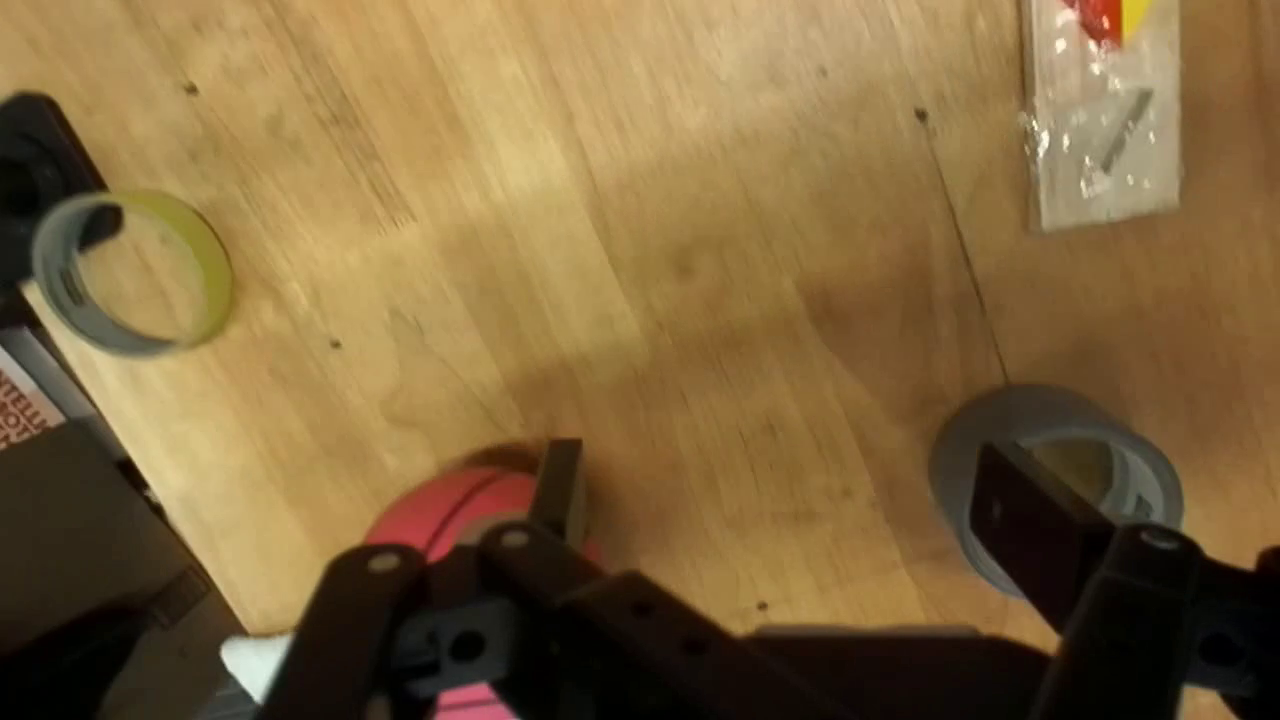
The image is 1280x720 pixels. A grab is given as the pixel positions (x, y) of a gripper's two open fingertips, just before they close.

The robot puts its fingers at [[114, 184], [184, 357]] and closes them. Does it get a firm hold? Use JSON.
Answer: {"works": true}

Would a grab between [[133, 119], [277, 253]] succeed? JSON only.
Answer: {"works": false, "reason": "misses"}

